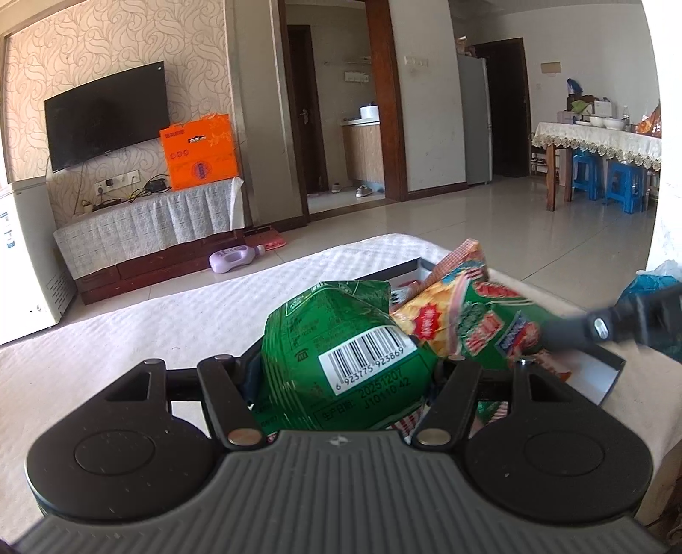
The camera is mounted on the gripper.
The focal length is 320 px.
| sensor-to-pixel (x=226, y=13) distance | 1.5 m |
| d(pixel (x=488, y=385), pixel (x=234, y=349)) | 0.3 m |
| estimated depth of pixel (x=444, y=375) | 0.1 m |
